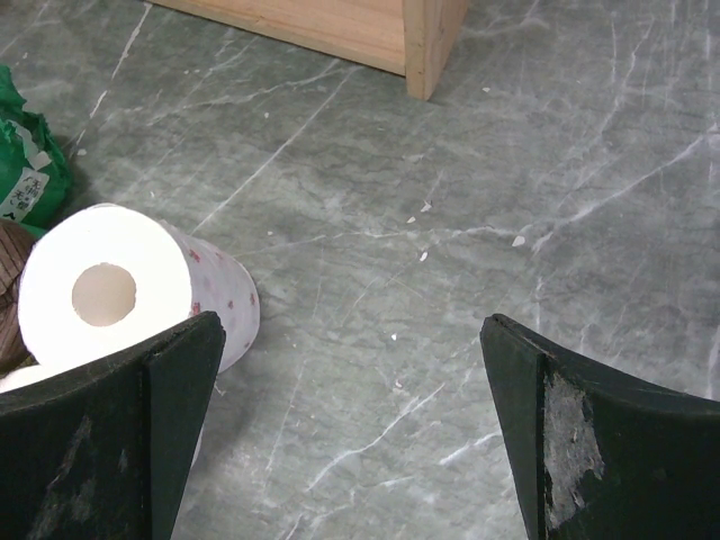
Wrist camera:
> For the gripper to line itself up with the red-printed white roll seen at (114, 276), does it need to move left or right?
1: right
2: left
2
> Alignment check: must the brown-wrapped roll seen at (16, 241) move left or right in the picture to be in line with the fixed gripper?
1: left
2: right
2
